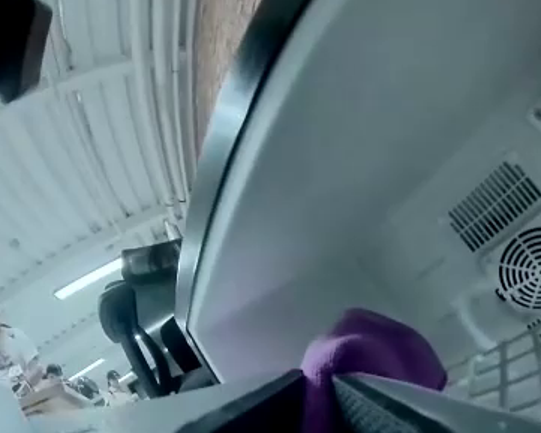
the surface at (117, 334) or the surface at (514, 210) farther away = surface at (117, 334)
the surface at (138, 171) or the surface at (203, 84) farther away = surface at (138, 171)
the surface at (192, 165) or the surface at (441, 342) farther away = surface at (192, 165)
depth reading for the surface at (445, 312) (cm) = 19.3
d(the surface at (203, 84), the surface at (445, 312)) (cm) = 203.9
